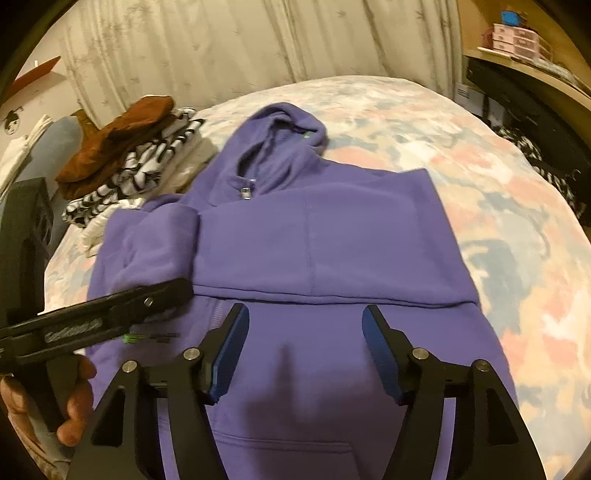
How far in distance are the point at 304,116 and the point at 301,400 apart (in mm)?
564

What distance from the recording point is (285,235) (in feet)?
0.878

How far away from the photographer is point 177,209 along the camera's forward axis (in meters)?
0.295

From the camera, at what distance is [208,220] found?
0.314 m

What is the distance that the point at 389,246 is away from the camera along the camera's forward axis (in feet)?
0.762

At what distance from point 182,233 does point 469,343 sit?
1.168 ft

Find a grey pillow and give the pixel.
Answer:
[55,148]

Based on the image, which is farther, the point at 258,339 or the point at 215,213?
the point at 215,213

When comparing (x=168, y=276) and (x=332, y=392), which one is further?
(x=168, y=276)

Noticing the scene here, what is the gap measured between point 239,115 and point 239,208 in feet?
2.040

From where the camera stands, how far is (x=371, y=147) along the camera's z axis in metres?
0.407

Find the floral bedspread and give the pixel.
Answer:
(499, 207)

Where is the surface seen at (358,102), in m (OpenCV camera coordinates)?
(0.179, -0.480, 0.611)

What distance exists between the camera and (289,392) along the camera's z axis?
16.5 centimetres

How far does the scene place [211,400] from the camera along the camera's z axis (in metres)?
0.061

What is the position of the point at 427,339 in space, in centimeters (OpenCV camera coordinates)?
(10.9, 7.8, 16.6)

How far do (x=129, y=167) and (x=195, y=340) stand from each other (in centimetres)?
31.2

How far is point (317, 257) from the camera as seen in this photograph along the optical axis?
9.39 inches

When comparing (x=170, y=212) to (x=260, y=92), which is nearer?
(x=170, y=212)
